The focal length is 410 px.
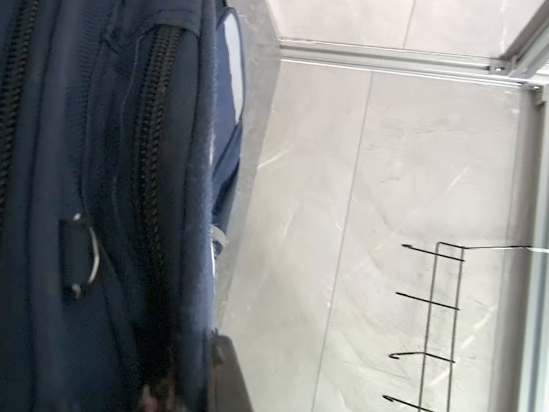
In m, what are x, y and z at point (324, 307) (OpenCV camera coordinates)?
(0.082, 0.165, 0.812)

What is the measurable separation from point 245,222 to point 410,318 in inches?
12.59

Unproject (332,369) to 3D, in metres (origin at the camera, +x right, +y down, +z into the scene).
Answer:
(0.090, 0.260, 0.801)

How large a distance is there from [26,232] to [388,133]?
2.617 feet

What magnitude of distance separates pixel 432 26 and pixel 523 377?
0.53 m

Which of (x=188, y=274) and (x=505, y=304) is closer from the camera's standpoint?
(x=188, y=274)

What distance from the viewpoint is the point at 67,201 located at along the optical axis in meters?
0.09

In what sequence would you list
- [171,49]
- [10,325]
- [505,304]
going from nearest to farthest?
1. [10,325]
2. [171,49]
3. [505,304]

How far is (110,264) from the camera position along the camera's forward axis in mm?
95

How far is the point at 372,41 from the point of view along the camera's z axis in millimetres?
778

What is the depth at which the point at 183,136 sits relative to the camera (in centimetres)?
9.7

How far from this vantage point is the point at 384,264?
2.633 ft

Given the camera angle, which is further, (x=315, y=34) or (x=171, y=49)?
(x=315, y=34)

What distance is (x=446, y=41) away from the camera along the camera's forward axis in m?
0.74

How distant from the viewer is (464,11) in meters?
0.65

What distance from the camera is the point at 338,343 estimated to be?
0.80 metres

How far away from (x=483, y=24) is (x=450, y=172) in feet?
0.79

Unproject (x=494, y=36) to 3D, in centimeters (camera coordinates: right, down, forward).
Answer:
(34.8, -26.3, 70.6)

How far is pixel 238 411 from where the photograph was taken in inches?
3.18

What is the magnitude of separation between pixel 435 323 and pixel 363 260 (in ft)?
0.46

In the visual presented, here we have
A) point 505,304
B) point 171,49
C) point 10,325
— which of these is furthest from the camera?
point 505,304

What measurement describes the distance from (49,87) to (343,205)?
2.491 ft
